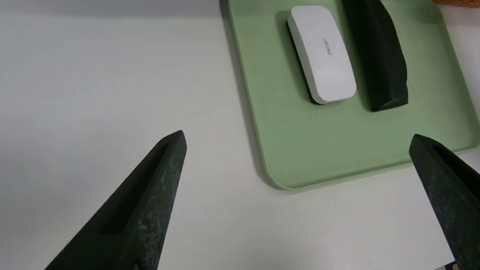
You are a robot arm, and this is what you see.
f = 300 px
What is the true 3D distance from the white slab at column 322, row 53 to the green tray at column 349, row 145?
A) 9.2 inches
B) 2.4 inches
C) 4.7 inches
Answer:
C
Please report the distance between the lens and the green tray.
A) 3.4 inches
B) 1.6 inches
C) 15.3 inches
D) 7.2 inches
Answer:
C
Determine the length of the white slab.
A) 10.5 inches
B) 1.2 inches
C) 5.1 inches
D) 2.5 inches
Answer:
C
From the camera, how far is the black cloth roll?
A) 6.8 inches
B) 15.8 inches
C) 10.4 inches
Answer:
B
